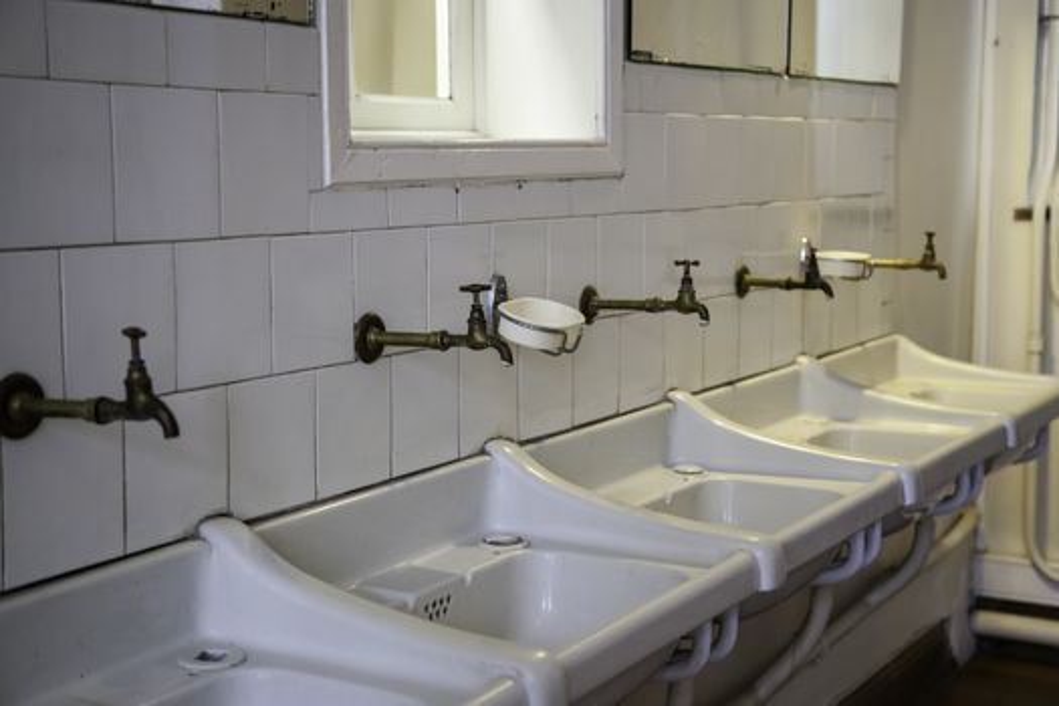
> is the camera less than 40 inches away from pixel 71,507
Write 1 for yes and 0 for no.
0
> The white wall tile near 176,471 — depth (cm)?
Around 227.1 centimeters
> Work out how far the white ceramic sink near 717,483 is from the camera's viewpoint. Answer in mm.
Around 3002 millimeters
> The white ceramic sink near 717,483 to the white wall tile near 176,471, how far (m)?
Around 0.955 meters
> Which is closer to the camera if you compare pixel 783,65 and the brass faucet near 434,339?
The brass faucet near 434,339
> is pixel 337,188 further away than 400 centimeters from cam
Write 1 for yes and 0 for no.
0
